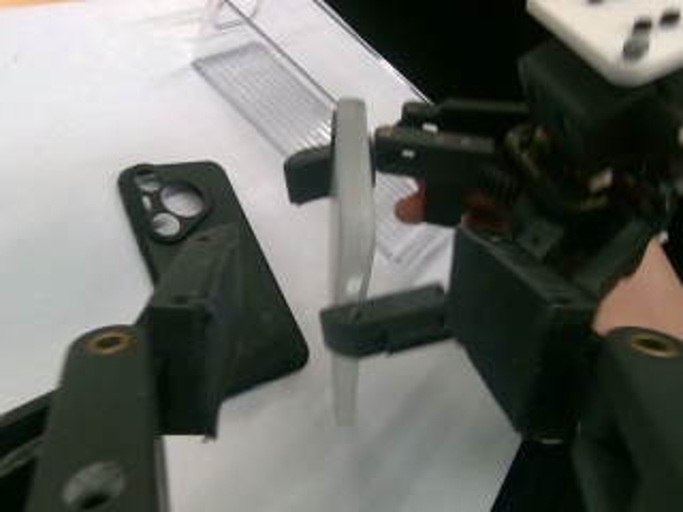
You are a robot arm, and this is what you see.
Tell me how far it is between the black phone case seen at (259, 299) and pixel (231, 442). Roughly 8.7 cm.
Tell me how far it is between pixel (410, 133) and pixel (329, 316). Roughly 9.6 cm.
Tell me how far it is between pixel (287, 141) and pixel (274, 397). Roughly 22.1 cm.
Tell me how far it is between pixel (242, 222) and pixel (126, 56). Roughly 18.0 cm.
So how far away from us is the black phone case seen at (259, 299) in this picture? Roughly 29.3 cm.
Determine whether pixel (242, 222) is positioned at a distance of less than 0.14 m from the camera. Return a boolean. False
